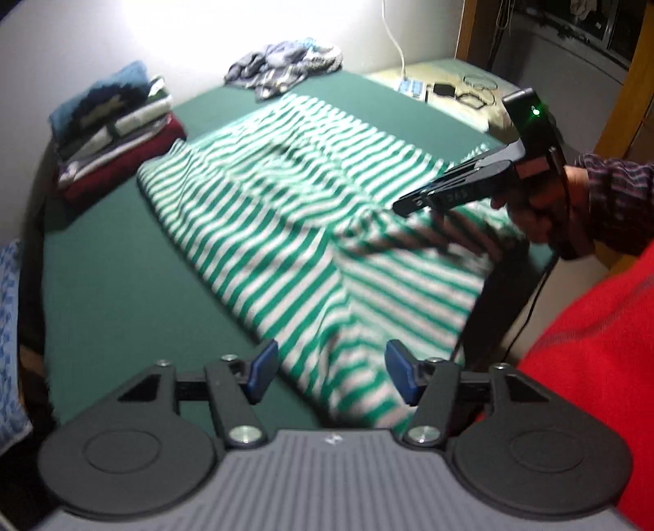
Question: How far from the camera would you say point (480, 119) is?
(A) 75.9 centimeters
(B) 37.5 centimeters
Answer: A

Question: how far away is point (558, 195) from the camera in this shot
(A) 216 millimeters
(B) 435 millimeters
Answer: A

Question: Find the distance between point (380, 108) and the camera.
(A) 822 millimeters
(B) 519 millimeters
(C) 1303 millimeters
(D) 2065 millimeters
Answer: B

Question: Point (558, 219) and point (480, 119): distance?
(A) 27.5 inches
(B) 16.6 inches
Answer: A

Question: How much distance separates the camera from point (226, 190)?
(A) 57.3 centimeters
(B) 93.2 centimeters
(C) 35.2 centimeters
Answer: C

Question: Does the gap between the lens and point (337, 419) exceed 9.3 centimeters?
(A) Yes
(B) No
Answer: A

